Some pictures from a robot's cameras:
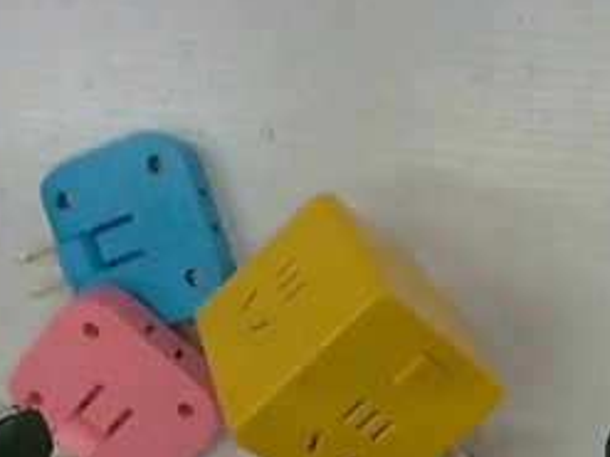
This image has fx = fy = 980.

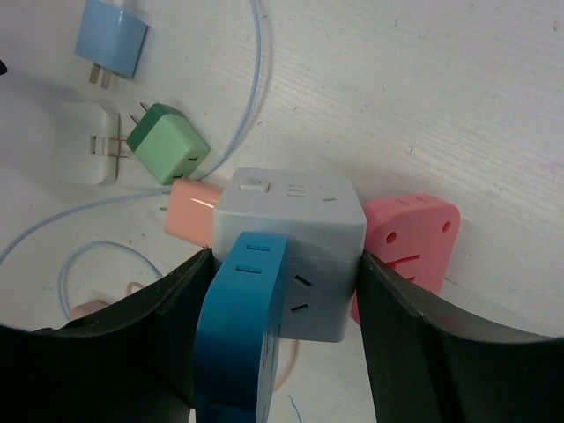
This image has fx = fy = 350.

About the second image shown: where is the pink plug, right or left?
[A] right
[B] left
[A] right

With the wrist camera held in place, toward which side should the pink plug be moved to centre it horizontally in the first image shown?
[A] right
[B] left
[A] right

